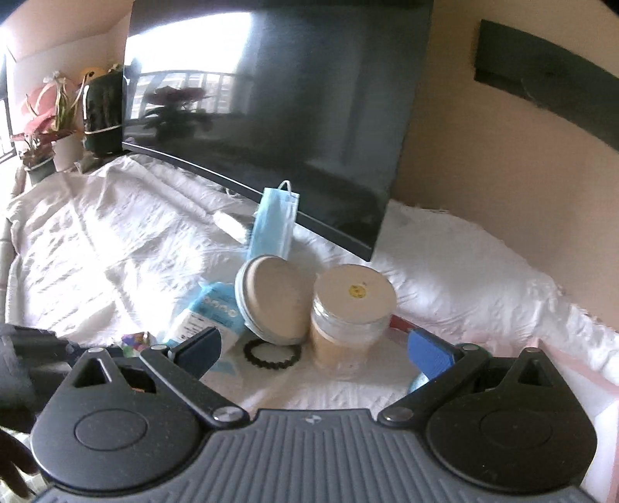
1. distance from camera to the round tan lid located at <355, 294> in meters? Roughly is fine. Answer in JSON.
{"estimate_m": 0.25}
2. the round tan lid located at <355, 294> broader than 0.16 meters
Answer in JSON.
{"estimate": false}
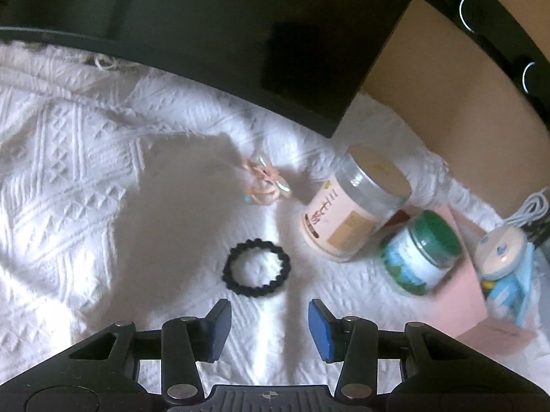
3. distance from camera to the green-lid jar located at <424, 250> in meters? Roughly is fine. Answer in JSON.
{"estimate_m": 0.27}
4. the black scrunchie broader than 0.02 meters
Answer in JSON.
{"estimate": true}
